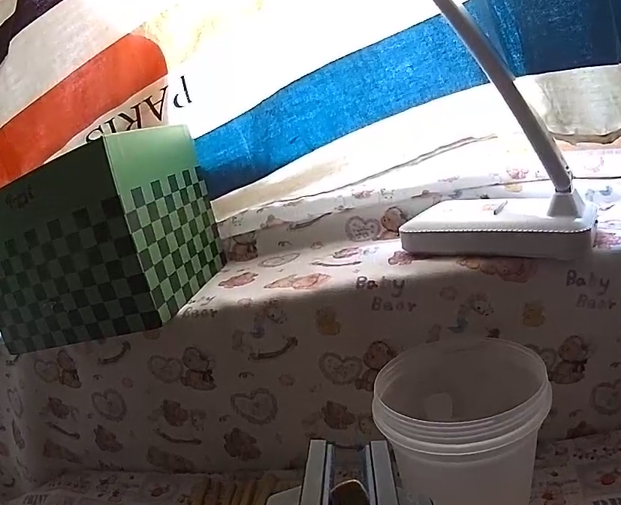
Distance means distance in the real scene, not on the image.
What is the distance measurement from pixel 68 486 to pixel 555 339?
0.442 metres

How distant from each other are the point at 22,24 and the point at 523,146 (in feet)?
1.443

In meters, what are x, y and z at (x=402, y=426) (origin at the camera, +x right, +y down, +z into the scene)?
(0.044, 0.082, 0.206)

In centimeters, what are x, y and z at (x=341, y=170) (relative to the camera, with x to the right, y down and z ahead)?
(2.5, -6.9, 38.4)

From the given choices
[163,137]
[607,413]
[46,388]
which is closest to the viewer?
[607,413]

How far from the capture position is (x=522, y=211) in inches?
10.94

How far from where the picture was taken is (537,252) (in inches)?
9.98

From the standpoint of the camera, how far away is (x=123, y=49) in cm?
38.0

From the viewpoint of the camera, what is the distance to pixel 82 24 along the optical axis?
339mm

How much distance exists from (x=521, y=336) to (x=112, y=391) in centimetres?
31.7

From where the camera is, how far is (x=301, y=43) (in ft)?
1.195

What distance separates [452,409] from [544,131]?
0.187 metres

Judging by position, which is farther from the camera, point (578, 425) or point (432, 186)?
point (432, 186)

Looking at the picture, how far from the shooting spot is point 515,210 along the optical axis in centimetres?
28.6

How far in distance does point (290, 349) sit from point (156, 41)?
1.058ft

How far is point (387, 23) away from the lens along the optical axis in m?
0.337

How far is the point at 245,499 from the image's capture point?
30.6cm

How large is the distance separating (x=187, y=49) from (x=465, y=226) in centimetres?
31.0

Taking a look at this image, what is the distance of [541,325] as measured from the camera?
267 mm

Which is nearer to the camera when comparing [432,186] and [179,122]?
[432,186]

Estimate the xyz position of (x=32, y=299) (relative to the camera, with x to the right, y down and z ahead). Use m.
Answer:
(-0.216, 0.027, 0.311)

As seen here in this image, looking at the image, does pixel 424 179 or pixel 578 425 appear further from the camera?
pixel 424 179

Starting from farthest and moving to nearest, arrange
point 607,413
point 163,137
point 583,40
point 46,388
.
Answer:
point 46,388
point 163,137
point 607,413
point 583,40
